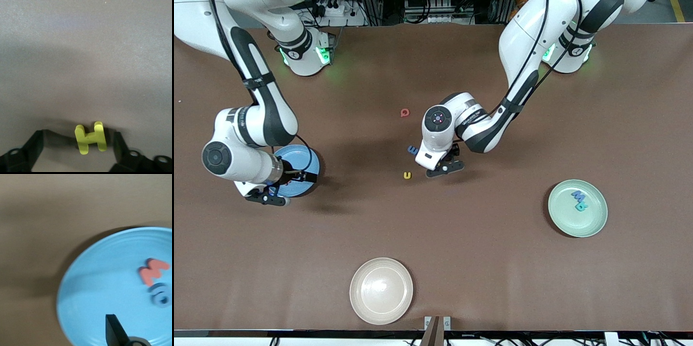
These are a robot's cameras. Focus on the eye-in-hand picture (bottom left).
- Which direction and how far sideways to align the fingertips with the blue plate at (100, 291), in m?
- 0.061 m to the right
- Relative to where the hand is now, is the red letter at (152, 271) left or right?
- Right
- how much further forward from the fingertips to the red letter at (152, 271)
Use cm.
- About 6.3 cm
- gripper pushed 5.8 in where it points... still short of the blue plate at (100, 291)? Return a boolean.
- False
